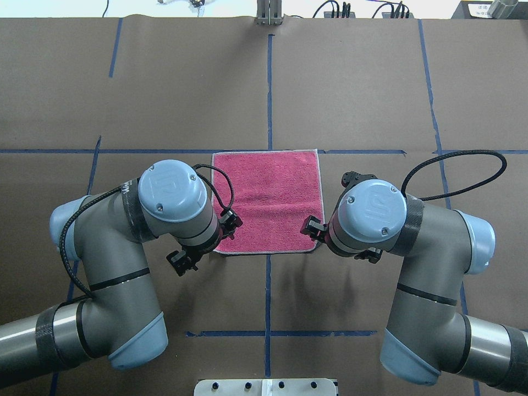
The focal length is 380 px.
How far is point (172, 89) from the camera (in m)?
0.957
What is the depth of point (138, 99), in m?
0.942
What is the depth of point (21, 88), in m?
0.948
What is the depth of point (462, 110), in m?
0.939
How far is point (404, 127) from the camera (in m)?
0.929
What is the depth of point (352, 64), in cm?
98.5
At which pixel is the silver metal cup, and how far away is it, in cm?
(499, 9), 107.3 cm
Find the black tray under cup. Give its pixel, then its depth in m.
(466, 10), 1.102 m
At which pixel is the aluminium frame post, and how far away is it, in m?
(268, 12), 0.989 m
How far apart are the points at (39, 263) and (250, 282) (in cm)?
43.9
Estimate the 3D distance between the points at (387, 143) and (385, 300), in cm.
36.1
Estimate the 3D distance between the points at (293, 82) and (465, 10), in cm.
57.2
